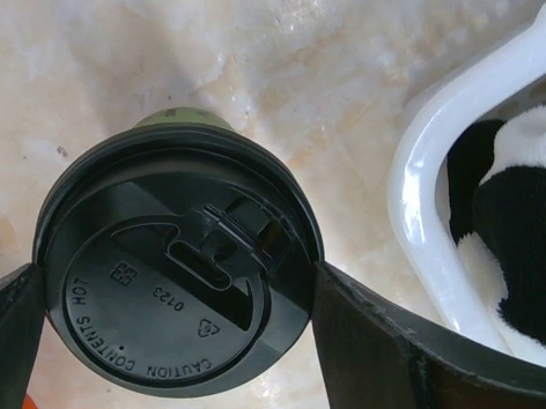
Operator: How far off is the surface at (6, 15) from whoever took this picture, in centimetres? Answer in JSON.
Robot: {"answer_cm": 21}
Operator: Please give distance of the surface at (371, 47) from the surface at (494, 264). Answer in centimetres. Answer in JSON.
Robot: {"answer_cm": 11}
Operator: Of the surface at (253, 124) and the surface at (541, 363), which lies nearer to the camera? Answer in JSON.
Robot: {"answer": "surface at (541, 363)"}
